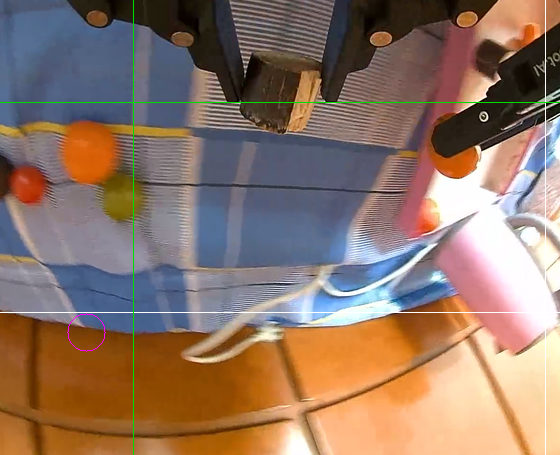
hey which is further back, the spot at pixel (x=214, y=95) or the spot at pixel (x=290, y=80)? the spot at pixel (x=214, y=95)
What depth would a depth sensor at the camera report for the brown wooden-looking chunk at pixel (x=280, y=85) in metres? roughly 0.093 metres
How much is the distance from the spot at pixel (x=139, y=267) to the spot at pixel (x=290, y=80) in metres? roughly 0.239 metres
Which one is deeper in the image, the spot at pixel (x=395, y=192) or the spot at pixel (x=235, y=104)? the spot at pixel (x=395, y=192)
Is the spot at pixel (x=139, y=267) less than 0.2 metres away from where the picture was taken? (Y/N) N
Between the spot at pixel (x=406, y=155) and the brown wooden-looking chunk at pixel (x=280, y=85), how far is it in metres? roughly 0.193 metres
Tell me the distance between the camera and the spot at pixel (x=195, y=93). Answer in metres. roughly 0.158 metres
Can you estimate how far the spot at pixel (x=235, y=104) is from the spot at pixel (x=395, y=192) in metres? roughly 0.190 metres
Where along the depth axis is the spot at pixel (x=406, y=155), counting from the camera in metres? roughly 0.246 metres
